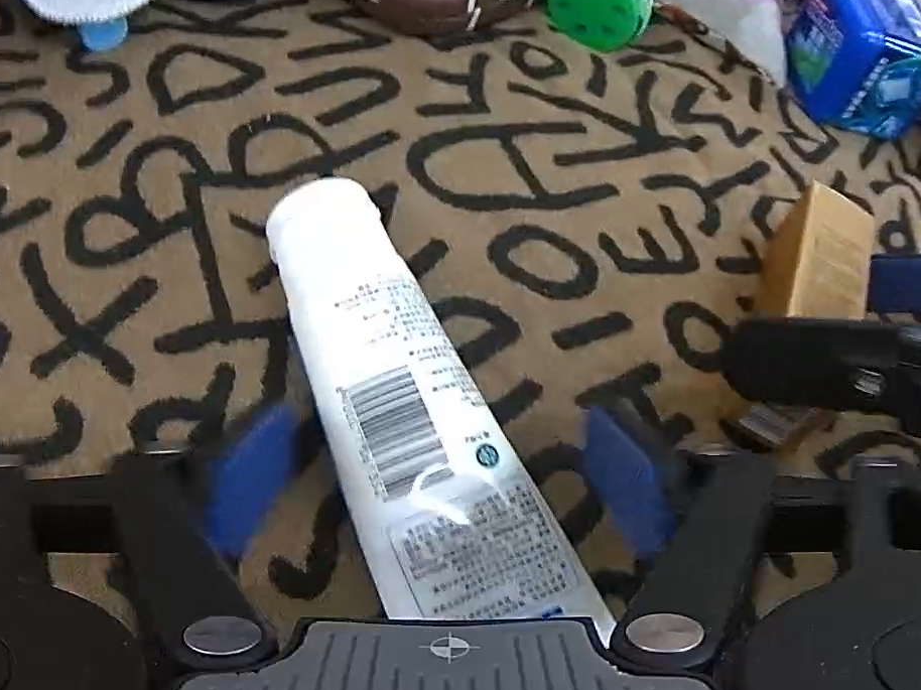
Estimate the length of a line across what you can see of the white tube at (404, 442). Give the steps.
True size ≈ 3.1 cm
Endpoints: (340, 479), (481, 398)
Size in the image = √((481 - 340)² + (479 - 398)²) = 163 px
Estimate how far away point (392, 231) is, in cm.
20.4
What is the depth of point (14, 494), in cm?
8.0
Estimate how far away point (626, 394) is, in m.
0.186
